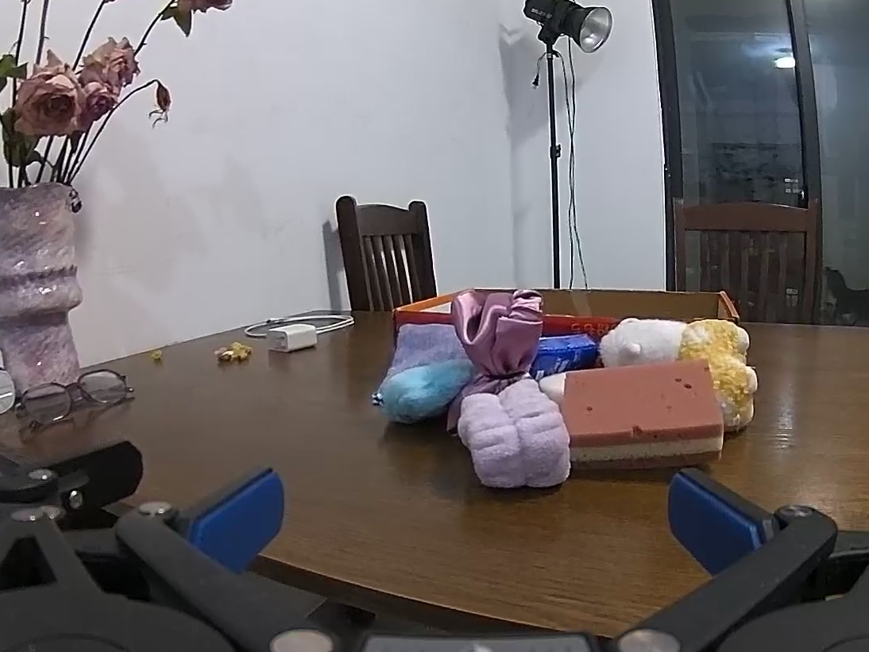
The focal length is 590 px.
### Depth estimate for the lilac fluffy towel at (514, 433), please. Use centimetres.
32.6 cm

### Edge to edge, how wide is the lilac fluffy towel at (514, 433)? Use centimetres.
5.4 cm

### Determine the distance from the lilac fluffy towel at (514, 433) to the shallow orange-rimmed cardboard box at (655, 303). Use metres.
0.446 m

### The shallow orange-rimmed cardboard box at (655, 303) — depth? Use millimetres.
713 mm

